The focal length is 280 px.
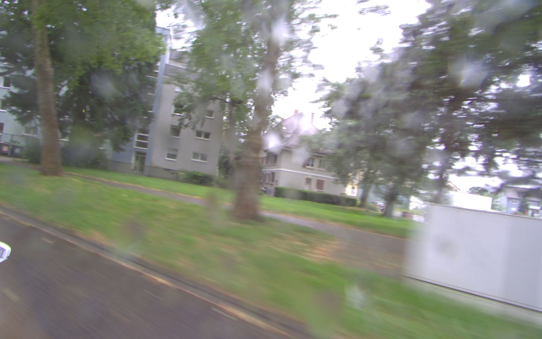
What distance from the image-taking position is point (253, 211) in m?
7.69

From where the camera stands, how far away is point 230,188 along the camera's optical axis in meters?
29.5

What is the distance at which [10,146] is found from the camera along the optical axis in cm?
2962

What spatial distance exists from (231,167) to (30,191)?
72.6ft

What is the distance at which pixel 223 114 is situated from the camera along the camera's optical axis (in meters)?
36.3

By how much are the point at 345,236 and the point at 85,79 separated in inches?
833

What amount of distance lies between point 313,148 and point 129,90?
53.2ft

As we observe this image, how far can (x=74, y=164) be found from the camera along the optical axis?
73.2 ft

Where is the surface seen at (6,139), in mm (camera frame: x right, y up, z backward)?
(-32070, 4413, -33641)

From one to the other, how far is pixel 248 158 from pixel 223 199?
22.3 feet

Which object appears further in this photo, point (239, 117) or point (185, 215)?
point (239, 117)

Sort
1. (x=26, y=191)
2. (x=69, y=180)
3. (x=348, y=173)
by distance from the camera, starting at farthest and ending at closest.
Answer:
1. (x=348, y=173)
2. (x=69, y=180)
3. (x=26, y=191)

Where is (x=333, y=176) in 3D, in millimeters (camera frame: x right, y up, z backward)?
(7373, 5, -33675)

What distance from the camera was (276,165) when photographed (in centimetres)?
4180

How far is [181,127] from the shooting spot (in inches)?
1201

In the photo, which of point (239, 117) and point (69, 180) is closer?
point (69, 180)

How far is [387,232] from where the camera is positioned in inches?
396

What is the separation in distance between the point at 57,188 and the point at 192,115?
2723 cm

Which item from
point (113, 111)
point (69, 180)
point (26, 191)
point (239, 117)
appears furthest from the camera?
point (239, 117)

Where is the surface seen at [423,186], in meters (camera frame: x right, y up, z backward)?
(11.01, -0.64, -20.35)

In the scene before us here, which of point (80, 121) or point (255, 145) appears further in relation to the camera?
point (80, 121)

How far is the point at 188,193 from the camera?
14.9m

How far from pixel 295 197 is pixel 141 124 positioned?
19.7 metres
